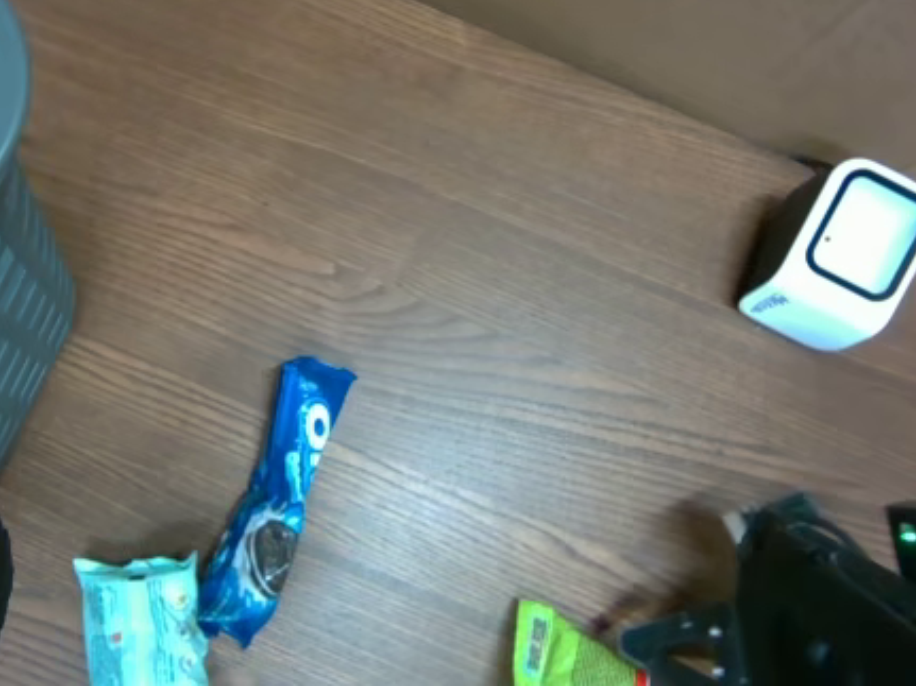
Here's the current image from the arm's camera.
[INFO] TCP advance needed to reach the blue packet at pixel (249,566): 24.7 centimetres
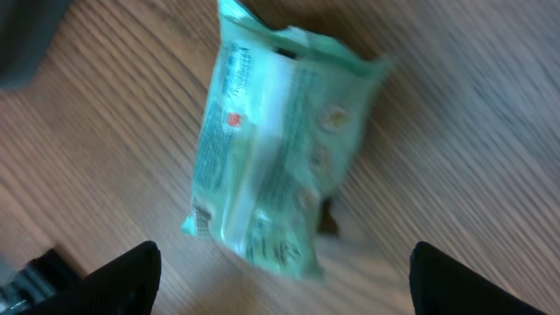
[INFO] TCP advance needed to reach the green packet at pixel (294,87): 3.8 centimetres
